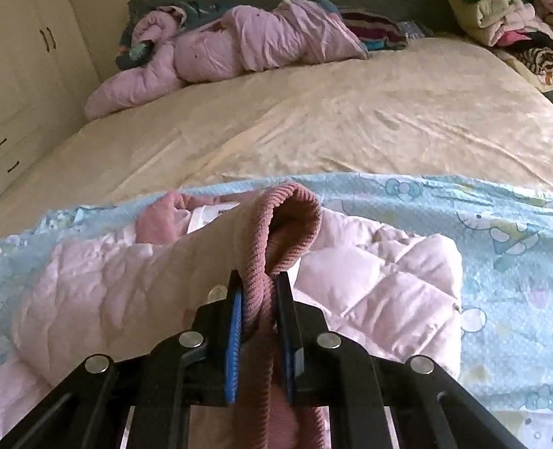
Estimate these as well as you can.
Question: Please compute the straight-line distance between the spot at pixel (201, 110) and the spot at pixel (105, 39). Report lengths in cm.
Answer: 195.6

Question: So how much further back is the spot at pixel (245, 104) than the spot at pixel (141, 444), then (cm)?
Answer: 78.8

Question: Along the viewing direction, how far away is the spot at pixel (135, 147) (cm)?
Answer: 80.3

Question: does the spot at pixel (105, 39) sit further than 420 cm away from the lens
Answer: No.

Question: If you measured from the camera, would the spot at pixel (201, 110) or the spot at pixel (368, 97) be closer?
Answer: spot at pixel (368, 97)

Question: What's the distance from my viewpoint to the spot at pixel (61, 365) (cm)?
Answer: 21.1

